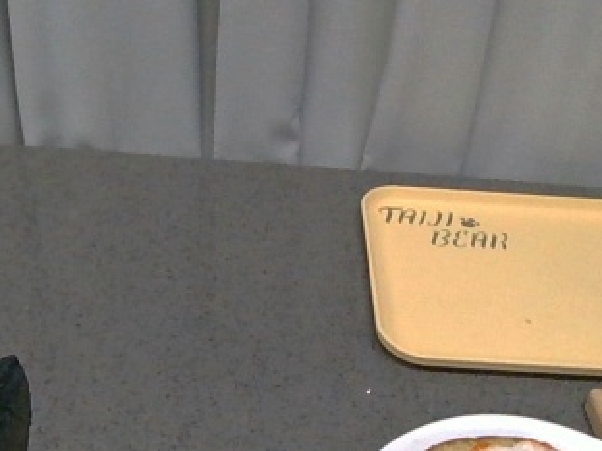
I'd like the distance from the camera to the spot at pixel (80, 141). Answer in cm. I'd estimate 74.4 cm.
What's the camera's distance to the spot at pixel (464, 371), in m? Approximately 0.519 m.
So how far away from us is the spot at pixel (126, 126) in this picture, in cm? I'd estimate 73.2 cm.
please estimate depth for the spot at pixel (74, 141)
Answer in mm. 744 mm or so.
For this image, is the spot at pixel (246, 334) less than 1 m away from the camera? Yes.
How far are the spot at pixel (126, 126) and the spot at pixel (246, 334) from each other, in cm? Roughly 29.4 cm in a straight line.
